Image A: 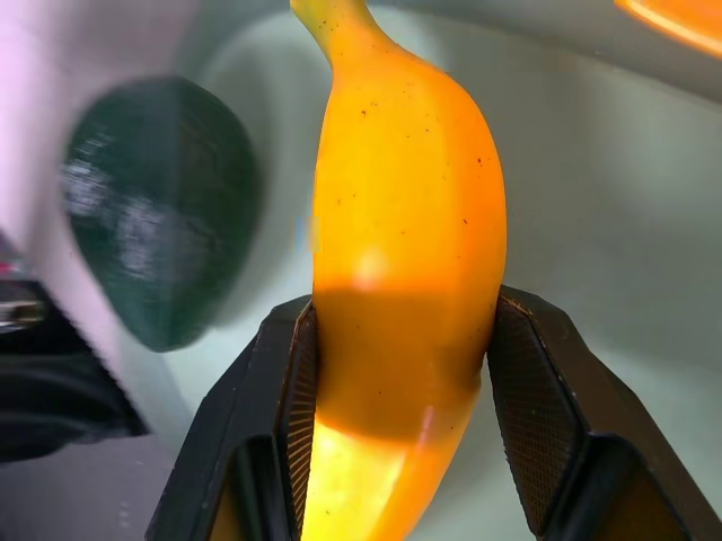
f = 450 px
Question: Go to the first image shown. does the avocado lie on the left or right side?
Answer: left

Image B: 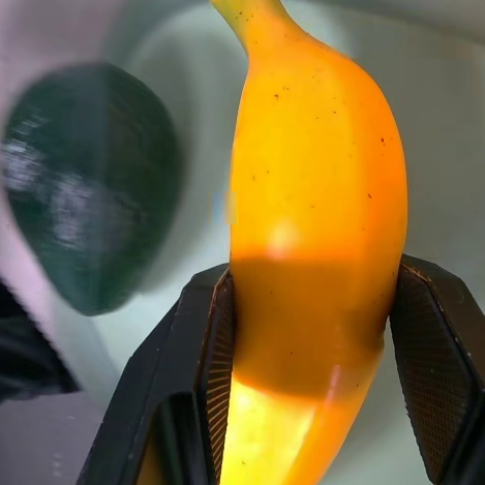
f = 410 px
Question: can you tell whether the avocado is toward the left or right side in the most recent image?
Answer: left

